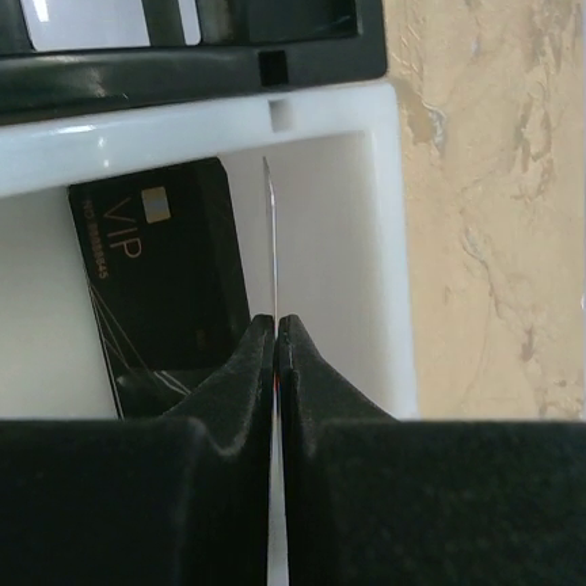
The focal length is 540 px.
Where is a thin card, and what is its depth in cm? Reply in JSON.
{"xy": [271, 228], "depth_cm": 16.7}
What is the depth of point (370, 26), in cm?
12.0
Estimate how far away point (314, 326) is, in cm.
16.4
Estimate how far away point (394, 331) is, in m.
0.14
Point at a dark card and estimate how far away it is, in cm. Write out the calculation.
Pixel: (170, 274)
Edges: (93, 304), (242, 275)
Span in pixels = sqrt((242 - 93)^2 + (304 - 275)^2) = 152 px
Real span: about 5.2 cm
Distance = focal length * real span / span in pixels = 540 * 5.2 / 152 = 18.5 cm
